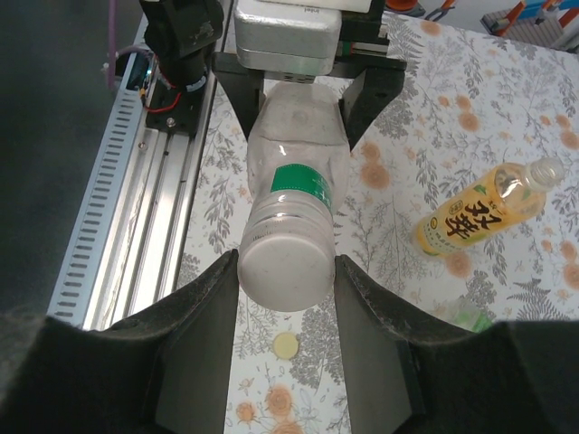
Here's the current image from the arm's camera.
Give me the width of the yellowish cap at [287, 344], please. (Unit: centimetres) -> Roughly 2.9 centimetres.
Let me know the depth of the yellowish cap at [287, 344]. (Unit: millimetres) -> Roughly 423 millimetres from the viewpoint.
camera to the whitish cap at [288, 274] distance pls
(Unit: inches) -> About 5.6 inches from the camera.
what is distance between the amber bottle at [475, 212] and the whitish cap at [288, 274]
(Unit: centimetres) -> My estimate is 31.1 centimetres.
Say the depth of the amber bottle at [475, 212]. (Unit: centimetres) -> Approximately 38.0 centimetres.
